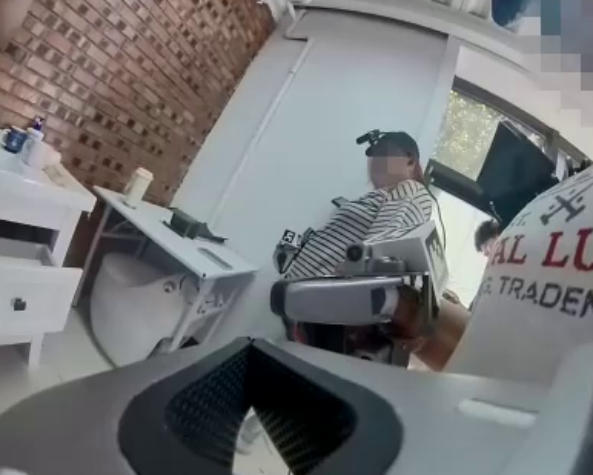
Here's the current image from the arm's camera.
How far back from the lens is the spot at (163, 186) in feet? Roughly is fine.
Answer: Approximately 5 feet
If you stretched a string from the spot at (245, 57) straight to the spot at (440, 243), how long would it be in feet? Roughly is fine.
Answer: Approximately 7 feet
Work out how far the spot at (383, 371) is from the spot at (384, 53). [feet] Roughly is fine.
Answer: Approximately 8 feet
